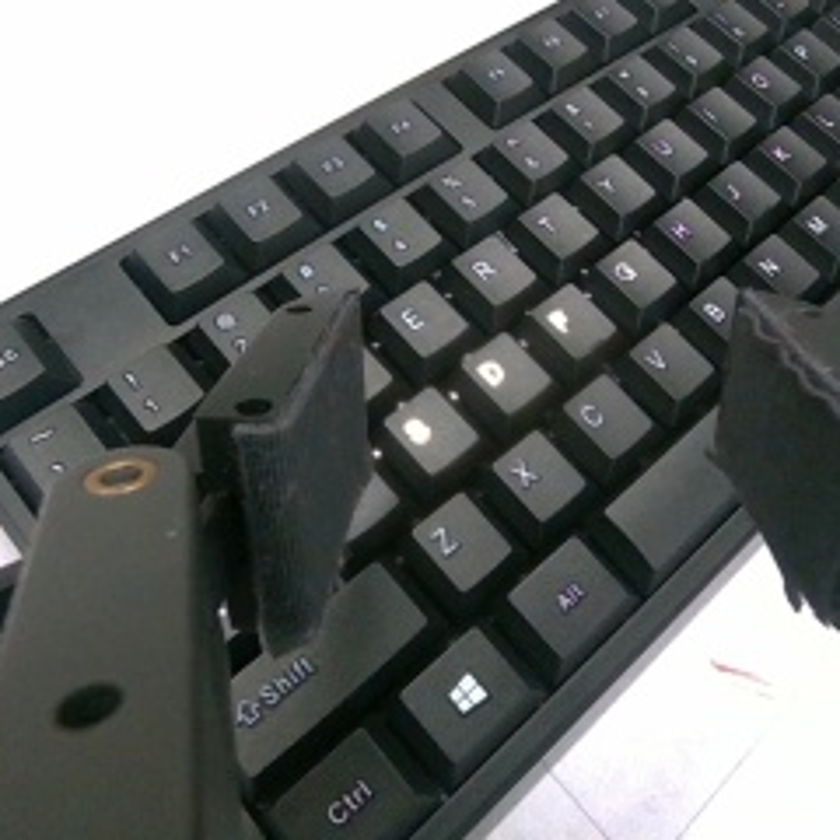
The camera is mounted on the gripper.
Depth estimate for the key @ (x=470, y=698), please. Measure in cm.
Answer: About 12.3cm from the camera.
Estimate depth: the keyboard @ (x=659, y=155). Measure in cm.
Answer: I'd estimate 17.5cm.
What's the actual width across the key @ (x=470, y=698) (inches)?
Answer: Something like 0.8in.
